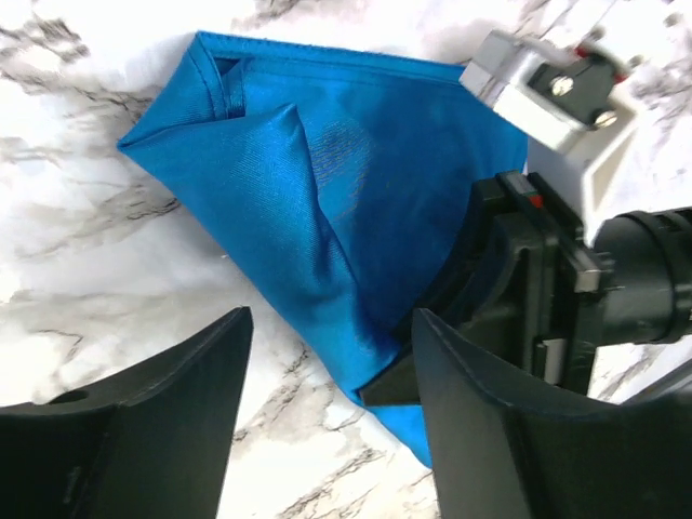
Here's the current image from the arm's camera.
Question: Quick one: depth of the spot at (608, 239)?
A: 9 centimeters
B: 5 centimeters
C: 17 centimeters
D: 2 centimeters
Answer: C: 17 centimeters

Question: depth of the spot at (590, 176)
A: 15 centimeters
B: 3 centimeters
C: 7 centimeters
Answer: A: 15 centimeters

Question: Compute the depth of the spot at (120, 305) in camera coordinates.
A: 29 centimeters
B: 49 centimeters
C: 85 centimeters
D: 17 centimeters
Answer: D: 17 centimeters

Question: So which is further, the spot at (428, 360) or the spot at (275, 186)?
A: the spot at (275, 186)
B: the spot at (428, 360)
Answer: A: the spot at (275, 186)

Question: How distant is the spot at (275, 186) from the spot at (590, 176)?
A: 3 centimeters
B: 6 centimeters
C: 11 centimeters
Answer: C: 11 centimeters

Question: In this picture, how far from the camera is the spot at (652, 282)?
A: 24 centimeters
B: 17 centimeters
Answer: B: 17 centimeters

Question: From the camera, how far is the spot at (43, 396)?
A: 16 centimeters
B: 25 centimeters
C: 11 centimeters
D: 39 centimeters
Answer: A: 16 centimeters

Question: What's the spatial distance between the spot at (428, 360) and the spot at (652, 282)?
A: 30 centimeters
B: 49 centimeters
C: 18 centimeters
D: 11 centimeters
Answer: D: 11 centimeters

